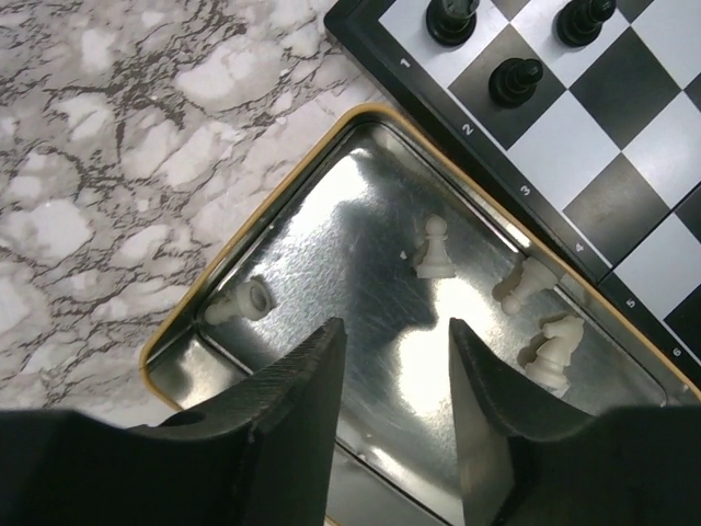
Q1. How wide should I open the fingers to get around the corner square at 618,208? Roughly is fine. Reply in plain English.
A1. The real width of the corner square at 618,208 is roughly 3 cm.

Q2. Could you work out the distance between the metal tray at 328,241 and the board at 682,158? Roughly is fine. Reply in plain English.
A2. The straight-line distance between the metal tray at 328,241 and the board at 682,158 is 14 cm.

